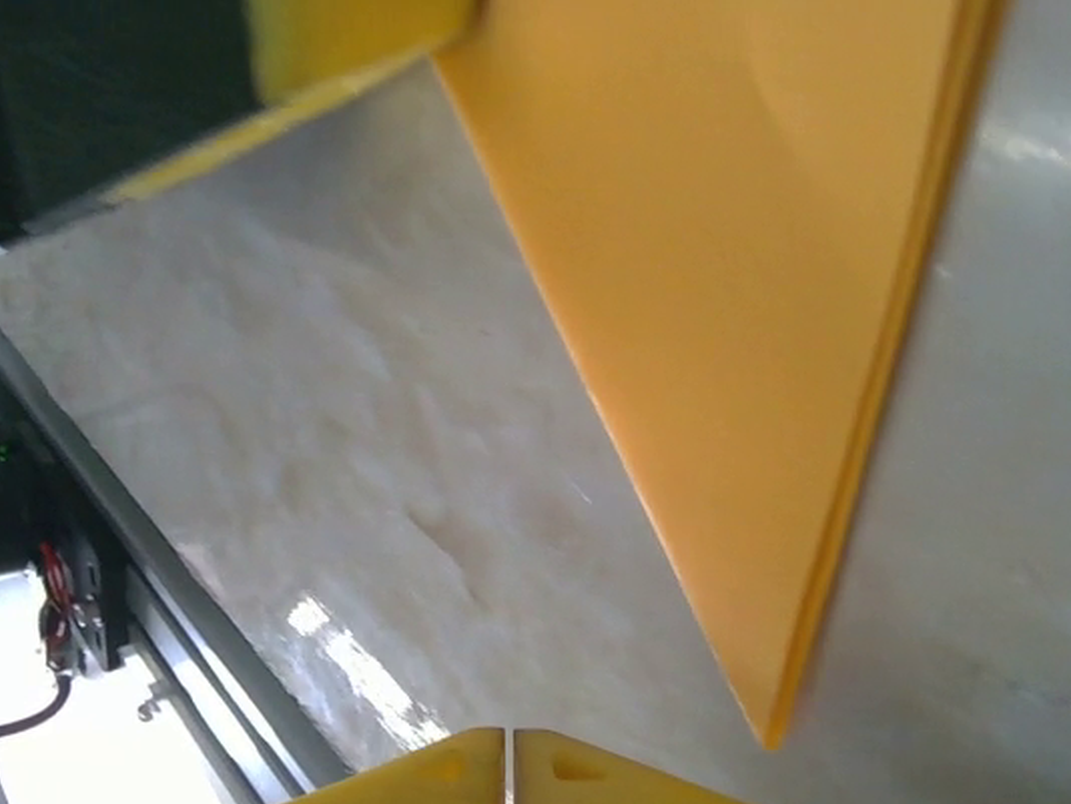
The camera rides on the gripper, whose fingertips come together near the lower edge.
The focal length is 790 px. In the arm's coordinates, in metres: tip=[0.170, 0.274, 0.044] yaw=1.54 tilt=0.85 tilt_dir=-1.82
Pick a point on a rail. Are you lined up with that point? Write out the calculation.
Rail: pixel (193, 606)
Where the gripper would land if it went straight down: (687, 663)
Offset right in the image ~ -0.193 m
Offset up in the image ~ -0.060 m (measured in the arm's xy plane; from this camera angle, the point appears above the landing spot)
Image right, in the arm's axes = (cos(yaw), sin(yaw)) = (cos(1.54), sin(1.54)) = (0.031, 1.000)
Image up, in the arm's axes = (-sin(yaw), cos(yaw)) = (-1.000, 0.031)
Move = offset right * image right + offset up * image up = -0.193 * (0.031, 1.000) + (-0.060) * (-1.000, 0.031) = (0.054, -0.195) m
Target = tip + move = (0.170, 0.274) + (0.054, -0.195) = (0.224, 0.079) m
Length of the move = sqrt(0.054**2 + (-0.195)**2) = 0.202 m
Lined up (within 0.02 m)? 0.202 >= 0.02, so no
